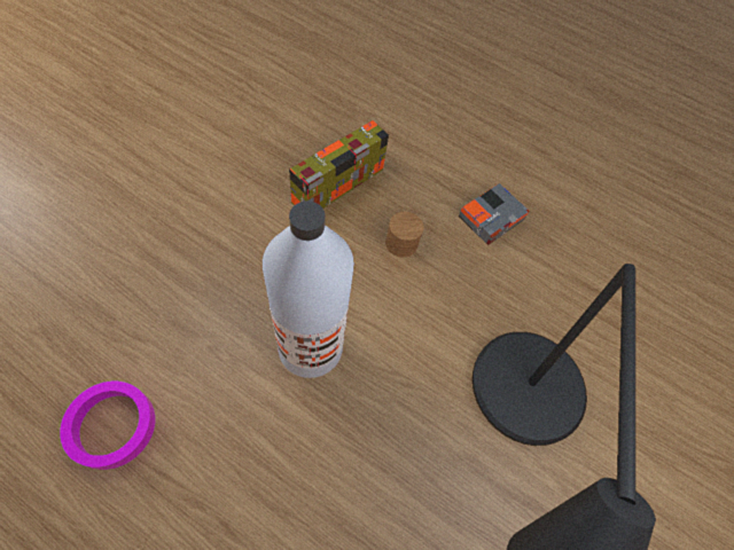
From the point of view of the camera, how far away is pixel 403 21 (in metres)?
1.05

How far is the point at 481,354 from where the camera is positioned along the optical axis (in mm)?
690

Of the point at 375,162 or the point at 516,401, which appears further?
the point at 375,162

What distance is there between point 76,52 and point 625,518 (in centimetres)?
108.1

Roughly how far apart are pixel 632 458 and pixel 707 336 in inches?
20.18

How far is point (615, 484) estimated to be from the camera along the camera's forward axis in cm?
35.4

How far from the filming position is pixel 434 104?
0.94 m

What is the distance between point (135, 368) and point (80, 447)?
10.9 centimetres

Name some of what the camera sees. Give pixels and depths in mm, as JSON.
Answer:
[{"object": "bottle", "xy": [309, 291], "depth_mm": 458}, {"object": "box", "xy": [493, 213], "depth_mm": 795}, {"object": "cylinder", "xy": [404, 234], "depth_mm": 733}]

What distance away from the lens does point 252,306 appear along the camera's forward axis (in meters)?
0.71

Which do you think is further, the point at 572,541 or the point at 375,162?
the point at 375,162

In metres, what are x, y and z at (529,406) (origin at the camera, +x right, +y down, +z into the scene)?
(0.213, 0.173, 0.658)

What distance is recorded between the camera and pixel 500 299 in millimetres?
752

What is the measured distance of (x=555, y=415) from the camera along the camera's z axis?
0.66 metres

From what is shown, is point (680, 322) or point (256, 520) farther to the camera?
point (680, 322)

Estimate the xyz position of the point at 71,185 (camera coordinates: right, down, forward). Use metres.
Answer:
(-0.460, -0.140, 0.781)

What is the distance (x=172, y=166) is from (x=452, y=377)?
21.74 inches

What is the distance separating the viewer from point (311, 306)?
472mm
